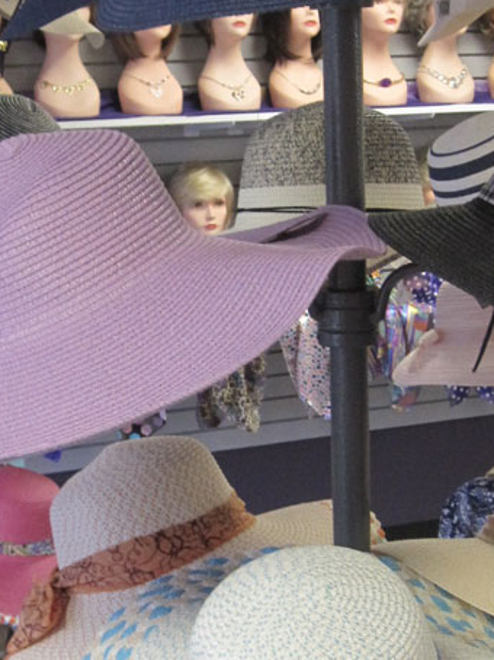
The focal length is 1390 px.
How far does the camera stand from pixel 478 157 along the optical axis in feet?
6.98

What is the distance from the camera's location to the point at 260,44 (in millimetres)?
4725

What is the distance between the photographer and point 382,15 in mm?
4410

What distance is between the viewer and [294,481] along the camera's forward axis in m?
5.06

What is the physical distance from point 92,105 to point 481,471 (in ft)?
7.20

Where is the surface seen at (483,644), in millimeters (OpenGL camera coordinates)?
(198, -264, -1166)

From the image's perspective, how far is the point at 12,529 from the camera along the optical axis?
200 centimetres

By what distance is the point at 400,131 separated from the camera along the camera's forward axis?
1905 millimetres

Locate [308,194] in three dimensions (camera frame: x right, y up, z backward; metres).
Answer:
(0.09, 0.19, -1.95)

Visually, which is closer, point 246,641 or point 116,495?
point 246,641

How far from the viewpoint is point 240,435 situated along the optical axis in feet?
16.0

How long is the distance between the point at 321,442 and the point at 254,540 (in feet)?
12.1

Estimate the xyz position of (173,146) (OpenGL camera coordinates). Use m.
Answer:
(-0.25, 0.62, -4.71)

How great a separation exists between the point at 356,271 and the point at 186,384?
10.9 inches

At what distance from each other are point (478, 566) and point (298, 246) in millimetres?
333

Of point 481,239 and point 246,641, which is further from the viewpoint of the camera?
point 481,239

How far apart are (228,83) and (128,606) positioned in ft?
11.0

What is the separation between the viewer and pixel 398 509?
211 inches

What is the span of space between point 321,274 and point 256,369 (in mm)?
3009

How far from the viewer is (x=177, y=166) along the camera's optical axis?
4578mm
